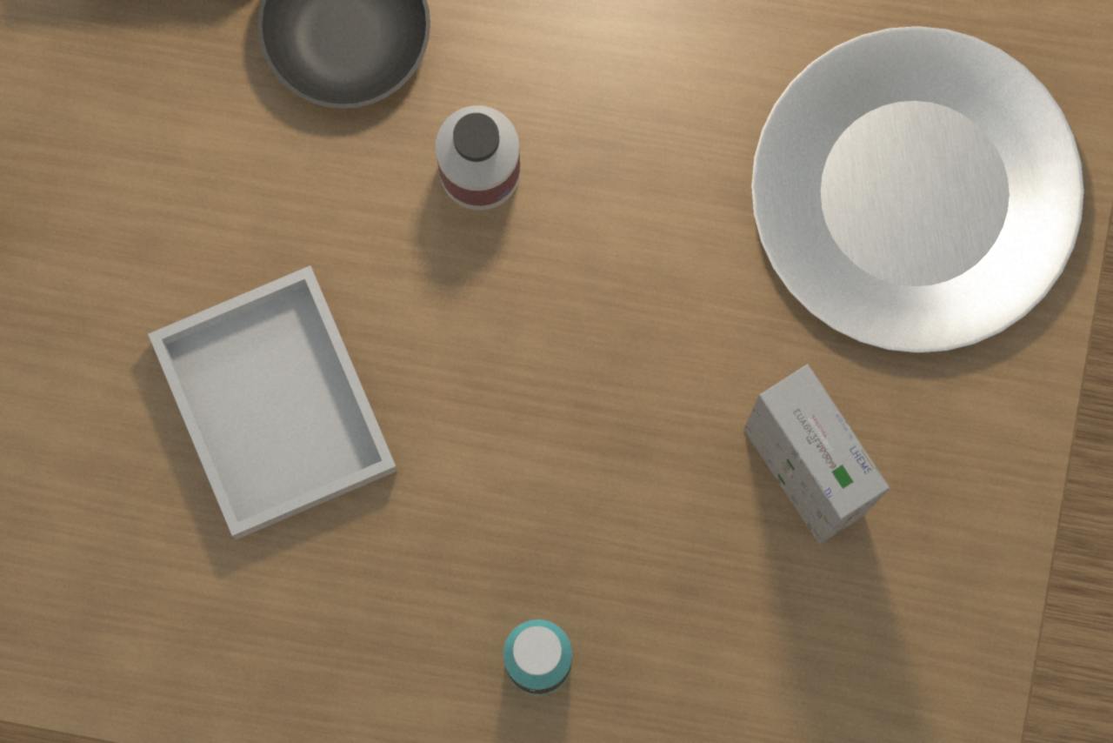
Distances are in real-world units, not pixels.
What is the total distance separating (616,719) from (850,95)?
45.1 centimetres

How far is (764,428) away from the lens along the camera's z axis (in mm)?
2105

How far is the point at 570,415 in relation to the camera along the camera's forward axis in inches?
86.92

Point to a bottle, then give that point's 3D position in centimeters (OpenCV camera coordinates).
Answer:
(537, 657), at (-1.2, 17.8, 204.9)

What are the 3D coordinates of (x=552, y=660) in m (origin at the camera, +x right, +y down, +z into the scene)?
(-0.002, 0.181, 2.048)

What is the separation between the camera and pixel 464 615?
2189mm

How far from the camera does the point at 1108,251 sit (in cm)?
291.5

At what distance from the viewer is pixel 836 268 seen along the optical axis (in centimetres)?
221.4

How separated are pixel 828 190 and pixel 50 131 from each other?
1.741 ft

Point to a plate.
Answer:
(917,189)

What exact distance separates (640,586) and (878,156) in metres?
0.335

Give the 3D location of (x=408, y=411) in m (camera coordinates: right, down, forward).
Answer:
(-0.100, 0.027, 2.208)

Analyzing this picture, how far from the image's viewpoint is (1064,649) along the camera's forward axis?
2.865 metres

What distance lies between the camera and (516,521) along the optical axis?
7.210 ft

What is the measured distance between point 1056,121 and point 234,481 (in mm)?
605

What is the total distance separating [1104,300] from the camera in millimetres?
2909
